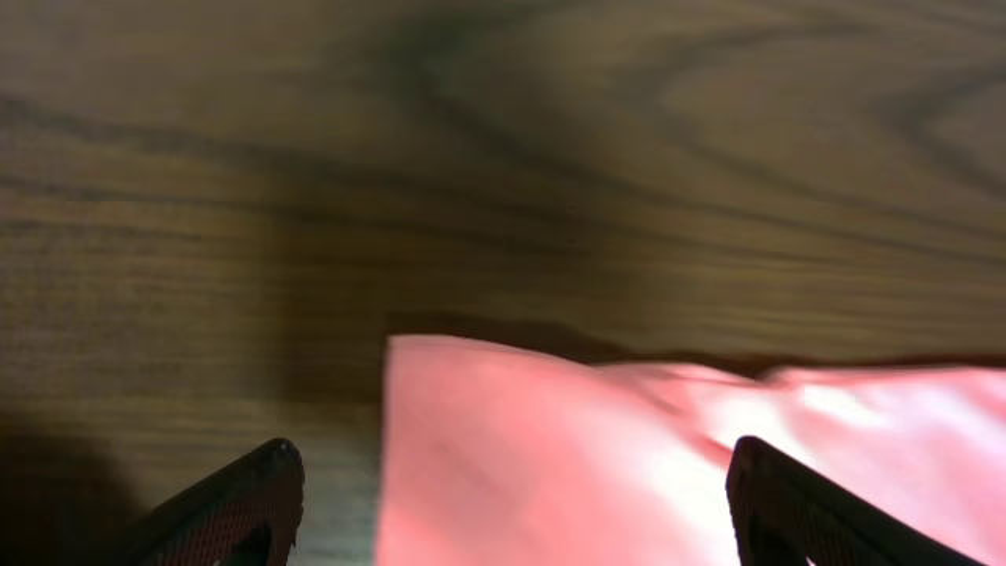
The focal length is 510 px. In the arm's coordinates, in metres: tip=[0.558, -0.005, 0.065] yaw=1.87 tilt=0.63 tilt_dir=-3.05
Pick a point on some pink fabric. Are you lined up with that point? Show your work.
Pink fabric: at (557, 458)
Going straight down, the gripper lands at: (471, 422)
Offset right in the picture ≈ 0.029 m
Offset up in the picture ≈ -0.011 m
Picture right, in the arm's axes = (cos(yaw), sin(yaw)) = (cos(1.87), sin(1.87)) = (-0.295, 0.956)
Picture up, in the arm's axes = (-sin(yaw), cos(yaw)) = (-0.956, -0.295)
Move = offset right · picture right + offset up · picture up = 0.029 · (-0.295, 0.956) + (-0.011) · (-0.956, -0.295) = (0.002, 0.031) m
New position = tip + move = (0.558, -0.005) + (0.002, 0.031) = (0.560, 0.026) m
Length of the move = √(0.002² + 0.031²) = 0.031 m
Lined up (within 0.02 m)? 0.031 ≥ 0.02, so no
